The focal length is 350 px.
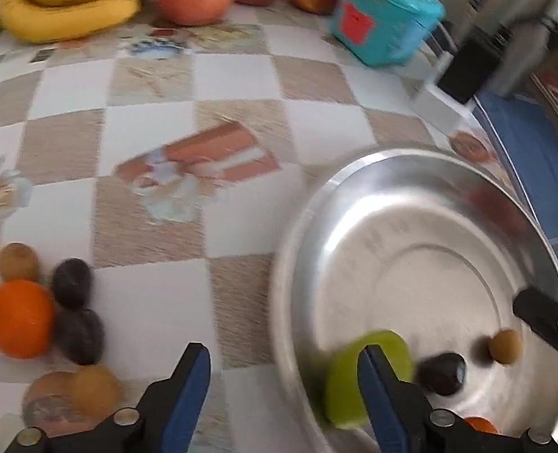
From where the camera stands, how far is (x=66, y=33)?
246mm

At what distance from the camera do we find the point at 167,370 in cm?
15.9

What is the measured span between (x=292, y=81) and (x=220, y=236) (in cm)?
15.6

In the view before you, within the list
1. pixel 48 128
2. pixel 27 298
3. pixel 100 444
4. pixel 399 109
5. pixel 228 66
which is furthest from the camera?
pixel 399 109

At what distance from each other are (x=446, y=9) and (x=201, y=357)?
1.987ft

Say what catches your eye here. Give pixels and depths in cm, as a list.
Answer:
- steel bowl (421,202): 23.8 cm
- dark plum (444,373): 17.0 cm
- small brown fruit (505,346): 18.3 cm
- green fruit (345,393): 14.5 cm
- teal box (385,13): 26.0 cm

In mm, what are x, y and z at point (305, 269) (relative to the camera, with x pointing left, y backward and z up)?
(-14, -183, -23)

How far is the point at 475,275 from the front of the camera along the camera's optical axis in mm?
226

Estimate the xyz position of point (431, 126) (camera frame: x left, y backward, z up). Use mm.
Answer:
(-143, -295, 97)

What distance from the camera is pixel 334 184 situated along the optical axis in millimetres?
192

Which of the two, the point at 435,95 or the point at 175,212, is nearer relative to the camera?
the point at 175,212

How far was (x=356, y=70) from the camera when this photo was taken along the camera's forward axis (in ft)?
1.01

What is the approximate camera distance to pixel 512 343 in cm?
18.2

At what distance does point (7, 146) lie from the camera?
0.20m

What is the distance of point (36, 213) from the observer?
0.588ft

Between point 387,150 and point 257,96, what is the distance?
11.0 centimetres

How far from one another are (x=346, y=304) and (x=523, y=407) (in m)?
0.16

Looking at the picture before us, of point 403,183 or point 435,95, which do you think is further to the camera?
point 435,95
